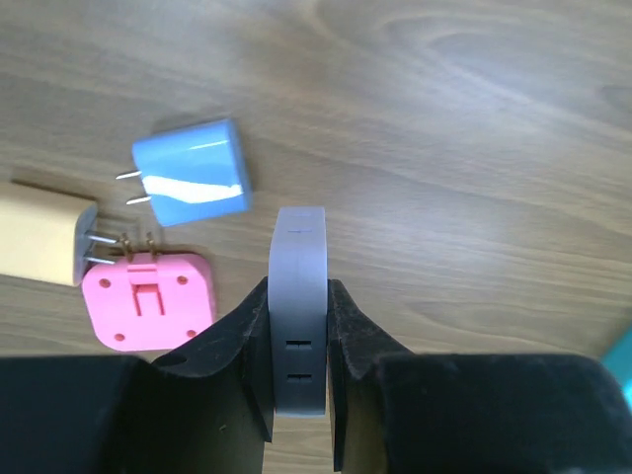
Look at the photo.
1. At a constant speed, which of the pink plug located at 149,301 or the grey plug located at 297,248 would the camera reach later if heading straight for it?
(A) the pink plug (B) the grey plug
A
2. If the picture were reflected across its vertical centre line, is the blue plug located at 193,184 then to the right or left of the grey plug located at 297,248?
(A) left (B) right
B
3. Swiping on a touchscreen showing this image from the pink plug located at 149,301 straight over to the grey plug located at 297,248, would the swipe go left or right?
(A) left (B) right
B
